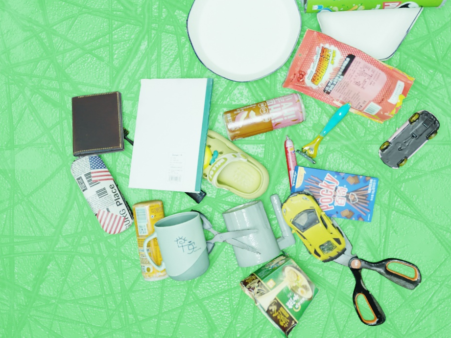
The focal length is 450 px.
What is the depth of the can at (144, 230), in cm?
85.2
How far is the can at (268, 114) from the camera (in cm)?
82.9
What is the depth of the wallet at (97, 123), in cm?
84.6
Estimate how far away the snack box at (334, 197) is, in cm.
83.7
